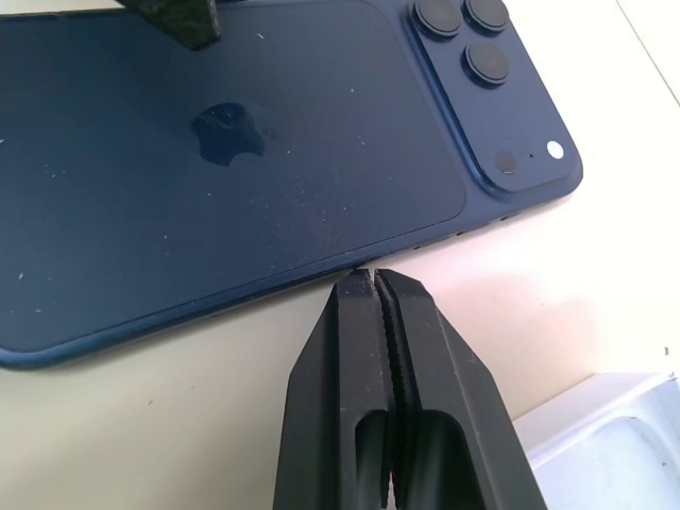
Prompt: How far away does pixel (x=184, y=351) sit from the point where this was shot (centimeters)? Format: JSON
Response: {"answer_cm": 9.1}

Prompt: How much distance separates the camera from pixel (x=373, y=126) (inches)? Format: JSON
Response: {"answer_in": 4.6}

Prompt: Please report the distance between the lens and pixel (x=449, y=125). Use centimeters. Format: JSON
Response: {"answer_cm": 12.6}

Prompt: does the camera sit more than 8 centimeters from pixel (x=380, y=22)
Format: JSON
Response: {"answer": true}

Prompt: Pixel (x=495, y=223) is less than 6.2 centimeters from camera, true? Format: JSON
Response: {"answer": false}

